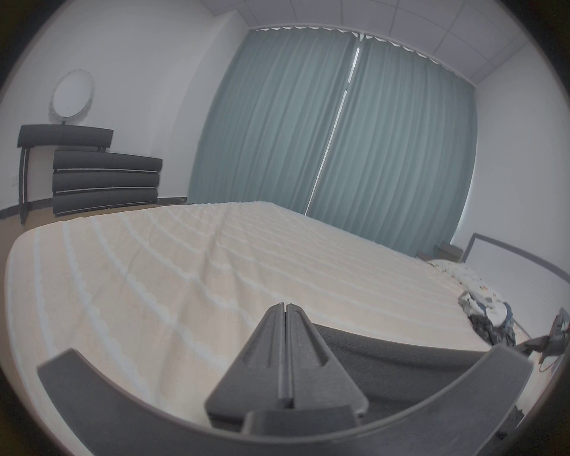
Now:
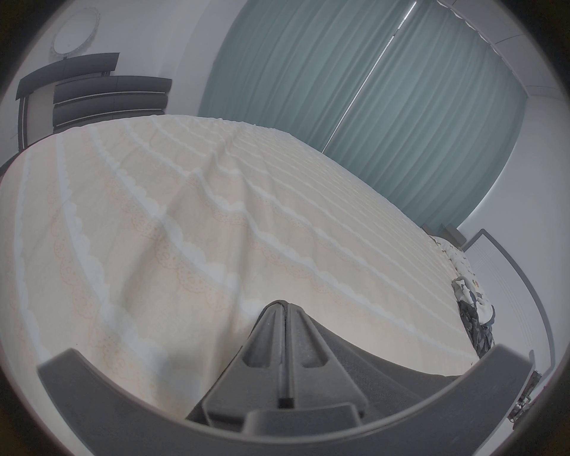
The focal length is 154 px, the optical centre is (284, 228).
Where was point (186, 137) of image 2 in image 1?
[180, 232]
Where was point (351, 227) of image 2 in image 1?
[337, 292]
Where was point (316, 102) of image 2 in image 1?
[291, 169]
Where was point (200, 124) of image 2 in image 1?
[191, 214]
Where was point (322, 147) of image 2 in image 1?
[304, 208]
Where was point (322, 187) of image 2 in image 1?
[307, 257]
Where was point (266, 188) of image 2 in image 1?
[254, 277]
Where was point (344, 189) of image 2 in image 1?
[329, 250]
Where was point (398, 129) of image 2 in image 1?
[368, 174]
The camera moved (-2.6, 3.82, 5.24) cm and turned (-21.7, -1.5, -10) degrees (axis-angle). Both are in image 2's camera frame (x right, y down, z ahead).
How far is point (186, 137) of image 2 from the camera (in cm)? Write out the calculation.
Match in image 1: (180, 232)
Lens distortion: too large to triangulate
Estimated depth ≈ 28.4 cm
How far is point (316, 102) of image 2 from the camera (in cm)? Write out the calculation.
Match in image 1: (291, 169)
Lens distortion: too large to triangulate
Estimated depth ≈ 118.9 cm
